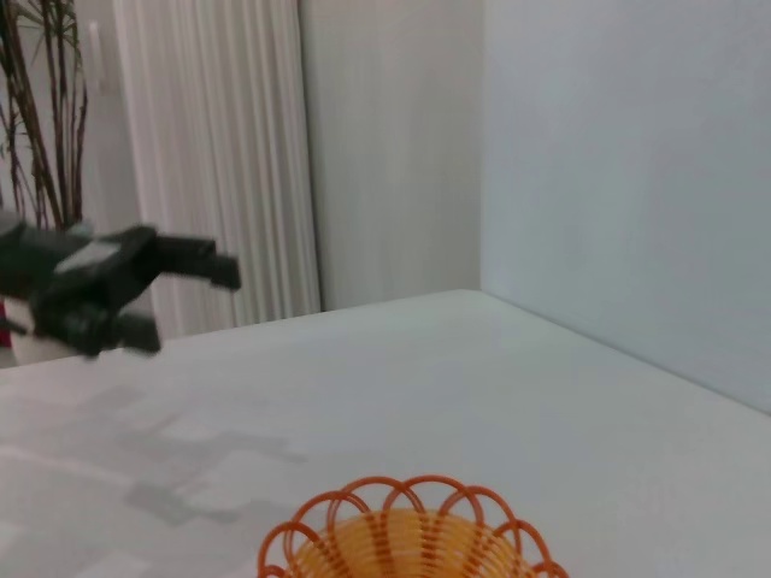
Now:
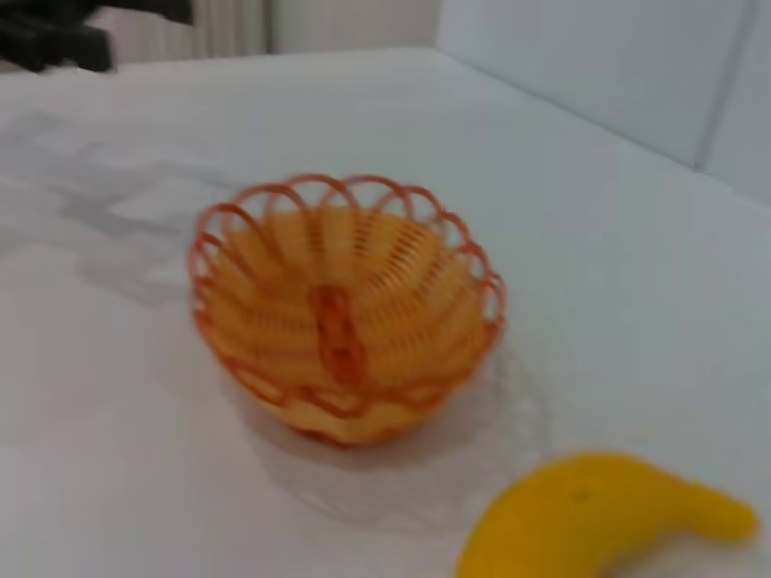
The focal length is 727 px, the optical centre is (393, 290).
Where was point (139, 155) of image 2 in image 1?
[200, 440]
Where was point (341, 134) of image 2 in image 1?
[397, 396]
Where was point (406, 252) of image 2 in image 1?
[480, 563]
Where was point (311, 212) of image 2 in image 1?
[375, 518]
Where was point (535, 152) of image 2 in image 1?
[596, 403]
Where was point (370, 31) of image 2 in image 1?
[415, 265]
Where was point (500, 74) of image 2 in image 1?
[548, 314]
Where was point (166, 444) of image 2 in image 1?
out of view
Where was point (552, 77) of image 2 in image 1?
[601, 318]
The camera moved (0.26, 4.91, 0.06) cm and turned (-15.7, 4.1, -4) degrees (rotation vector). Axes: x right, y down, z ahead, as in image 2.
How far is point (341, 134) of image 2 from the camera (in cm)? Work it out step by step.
In image 1: (397, 396)
Lens distortion: small
With the camera's turn undone = (397, 396) rotated by (15.7, -4.1, 4) degrees = (344, 194)
Parallax in y = 194 − 134 = 60 px
Pixels from centre = 194 − 290 = -96 px
Depth = (focal length × move down − pixels from centre × move ahead) / parallax = (727 × 4.91 − (-96) × 0.06) / 60 = (3569.57 − (-5.76)) / 60 = 3575.33 / 60 = 59.6 cm
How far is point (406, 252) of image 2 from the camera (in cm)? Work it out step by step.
In image 1: (480, 563)
Lens distortion: small
With the camera's turn undone = (480, 563) rotated by (15.7, -4.1, 4) degrees = (412, 355)
Parallax in y = 355 − 252 = 103 px
Pixels from centre = 355 − 290 = 65 px
Depth = (focal length × move down − pixels from centre × move ahead) / parallax = (727 × 4.91 − 65 × 0.06) / 103 = (3569.57 − 3.9) / 103 = 3565.67 / 103 = 34.6 cm
